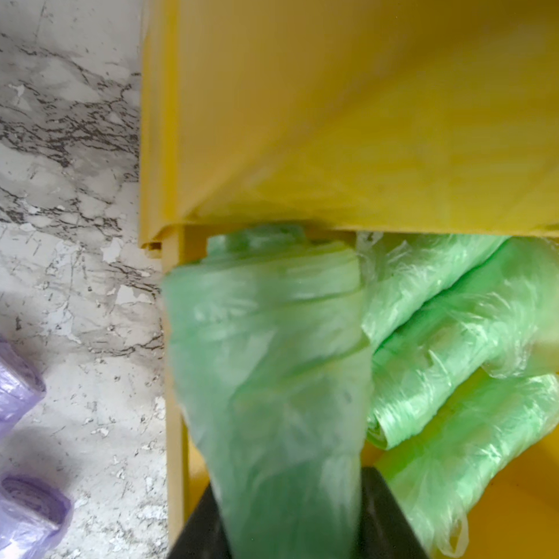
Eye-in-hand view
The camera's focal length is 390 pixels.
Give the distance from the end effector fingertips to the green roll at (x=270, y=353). It's 1.8in.
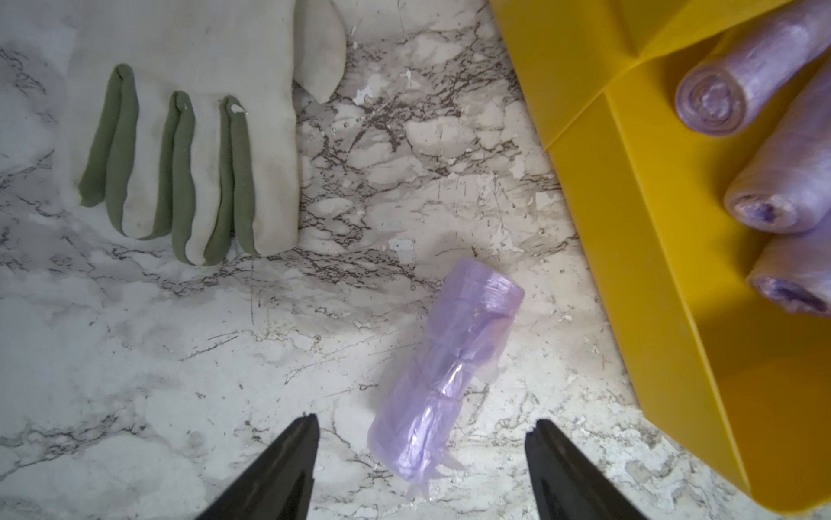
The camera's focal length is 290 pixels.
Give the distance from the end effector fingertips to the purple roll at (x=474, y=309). It's 2.5in.
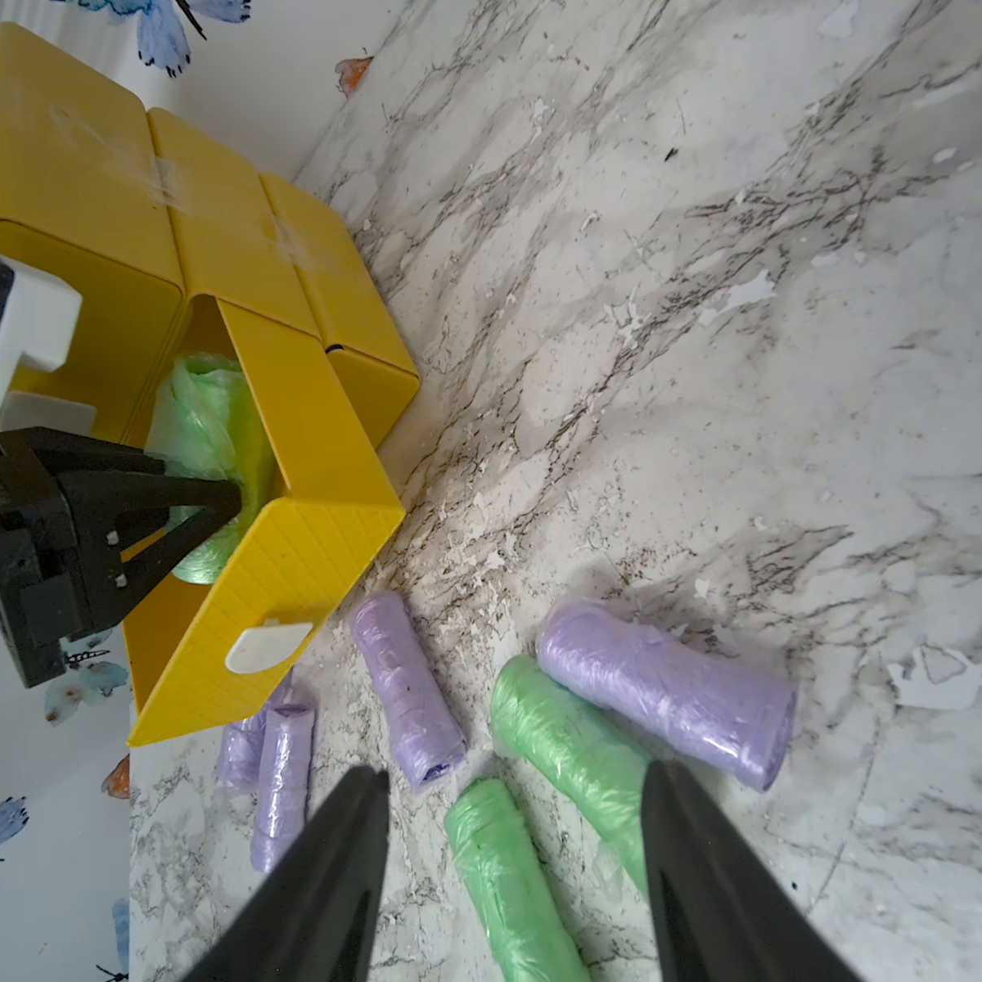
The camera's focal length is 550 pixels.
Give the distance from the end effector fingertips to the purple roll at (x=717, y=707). It's 5.1in.
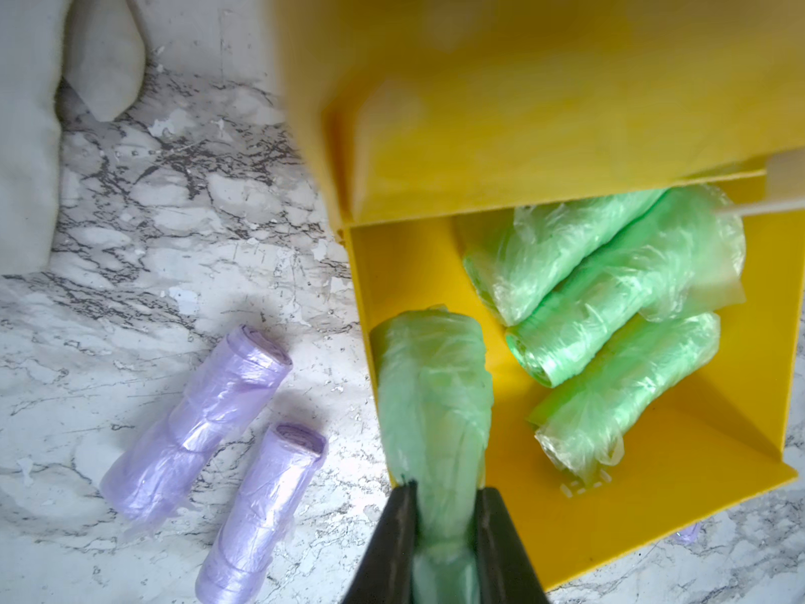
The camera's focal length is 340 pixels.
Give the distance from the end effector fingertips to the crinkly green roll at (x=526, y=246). It's 3.4in.
